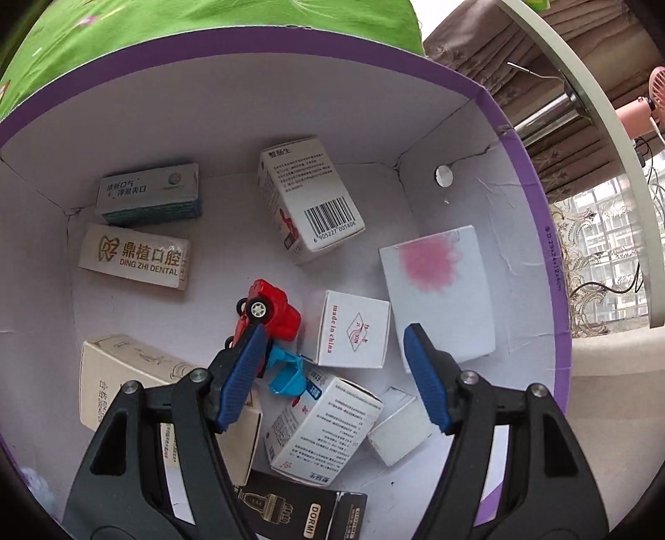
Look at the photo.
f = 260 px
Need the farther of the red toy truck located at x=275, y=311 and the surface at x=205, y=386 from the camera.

red toy truck located at x=275, y=311

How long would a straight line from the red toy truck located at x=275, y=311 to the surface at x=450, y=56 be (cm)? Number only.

85.6

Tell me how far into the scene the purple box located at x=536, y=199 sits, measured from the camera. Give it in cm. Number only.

11.9

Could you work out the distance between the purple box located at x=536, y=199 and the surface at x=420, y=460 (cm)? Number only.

19.3

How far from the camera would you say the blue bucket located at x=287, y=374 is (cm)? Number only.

13.8

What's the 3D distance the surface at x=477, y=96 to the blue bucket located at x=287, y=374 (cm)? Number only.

21.2

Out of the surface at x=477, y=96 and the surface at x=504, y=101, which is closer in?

surface at x=477, y=96

